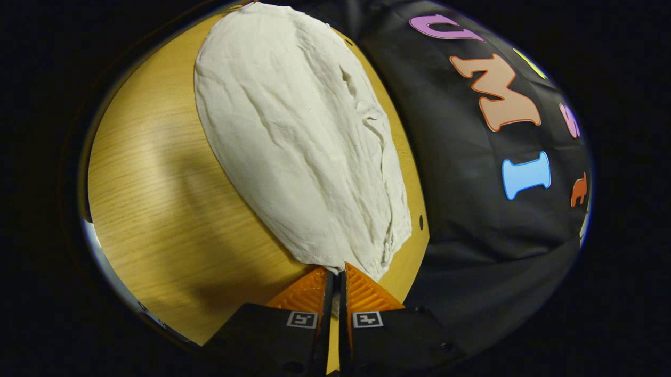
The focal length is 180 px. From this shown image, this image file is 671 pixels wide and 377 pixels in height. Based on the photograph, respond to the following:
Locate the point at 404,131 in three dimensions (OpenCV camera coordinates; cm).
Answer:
(28.0, -26.8, 62.5)

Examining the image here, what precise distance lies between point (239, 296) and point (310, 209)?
90 millimetres

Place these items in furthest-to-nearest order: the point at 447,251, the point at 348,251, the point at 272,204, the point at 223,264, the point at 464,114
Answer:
the point at 447,251, the point at 464,114, the point at 348,251, the point at 272,204, the point at 223,264

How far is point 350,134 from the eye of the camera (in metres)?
0.189

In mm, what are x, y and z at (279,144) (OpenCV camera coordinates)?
(-42, -37, 119)

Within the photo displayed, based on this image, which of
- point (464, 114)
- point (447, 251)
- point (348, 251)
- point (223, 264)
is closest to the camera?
point (223, 264)

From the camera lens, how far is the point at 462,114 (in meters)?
0.439

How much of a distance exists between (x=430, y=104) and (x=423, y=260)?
772mm

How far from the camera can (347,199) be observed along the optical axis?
0.513 ft

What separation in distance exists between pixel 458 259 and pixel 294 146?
0.846 meters

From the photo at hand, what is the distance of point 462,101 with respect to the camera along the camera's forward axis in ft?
1.369

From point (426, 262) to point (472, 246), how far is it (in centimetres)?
24.1

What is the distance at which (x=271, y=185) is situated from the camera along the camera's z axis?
4.31 inches

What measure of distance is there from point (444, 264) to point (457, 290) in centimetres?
16.9

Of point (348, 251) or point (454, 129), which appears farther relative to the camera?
point (454, 129)

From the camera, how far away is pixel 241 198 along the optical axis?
0.100m

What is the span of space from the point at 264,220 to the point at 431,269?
2.796 ft

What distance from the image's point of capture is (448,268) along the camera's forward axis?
59.8 cm

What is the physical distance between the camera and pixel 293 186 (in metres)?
0.121

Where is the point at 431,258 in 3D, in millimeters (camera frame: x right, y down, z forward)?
(447, 364, 638)

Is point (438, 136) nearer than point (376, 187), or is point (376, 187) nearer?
point (376, 187)

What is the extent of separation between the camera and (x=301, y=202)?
0.122 meters

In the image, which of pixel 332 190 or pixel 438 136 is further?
pixel 438 136
